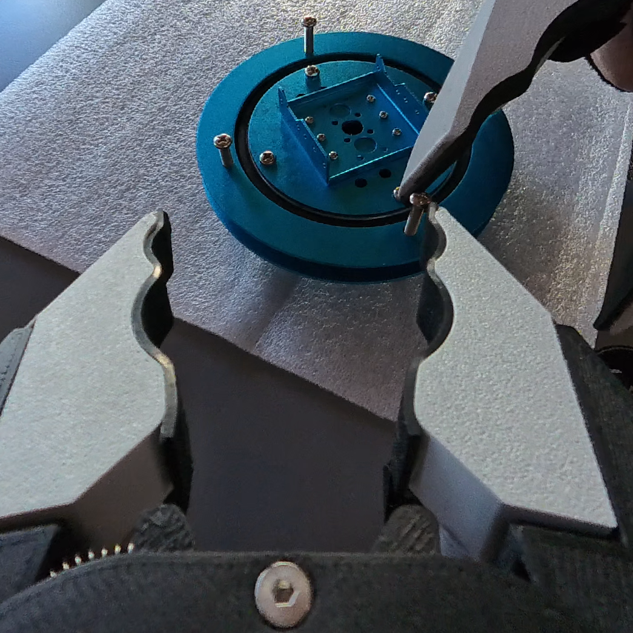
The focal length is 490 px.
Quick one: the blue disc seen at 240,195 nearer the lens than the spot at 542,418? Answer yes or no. No.
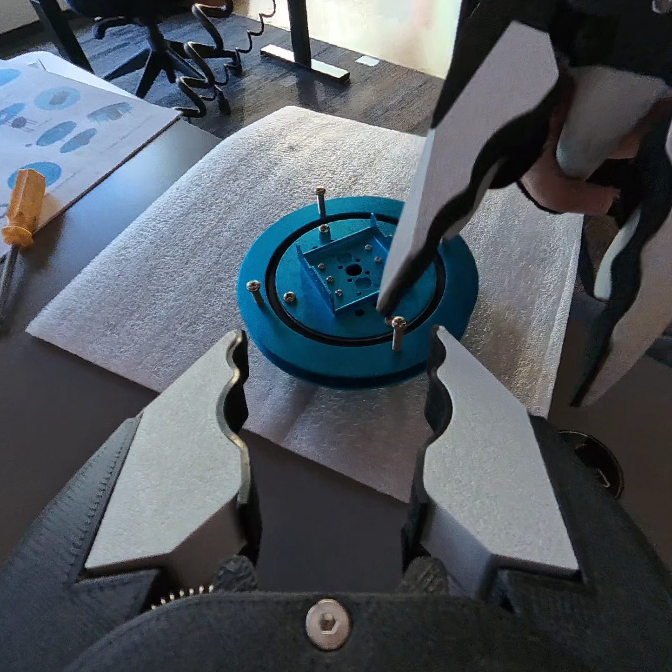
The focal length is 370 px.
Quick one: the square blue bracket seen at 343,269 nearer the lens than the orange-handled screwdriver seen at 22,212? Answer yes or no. Yes.
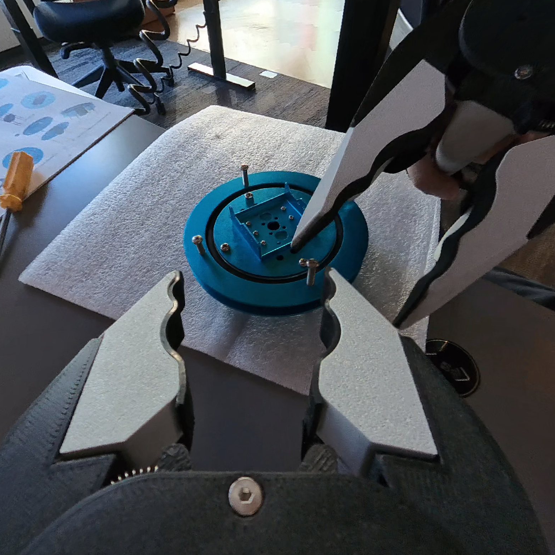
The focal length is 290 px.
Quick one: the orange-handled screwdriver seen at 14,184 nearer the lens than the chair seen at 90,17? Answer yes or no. Yes.
